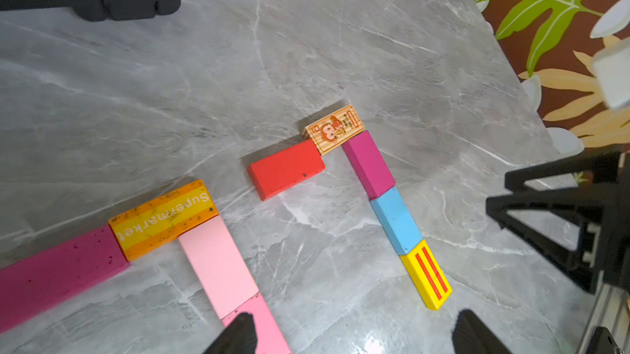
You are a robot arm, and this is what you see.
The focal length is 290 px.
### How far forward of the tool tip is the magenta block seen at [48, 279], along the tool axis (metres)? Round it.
0.05 metres

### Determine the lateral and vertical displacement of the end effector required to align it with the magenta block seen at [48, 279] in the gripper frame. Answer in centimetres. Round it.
17 centimetres to the left, then 4 centimetres down

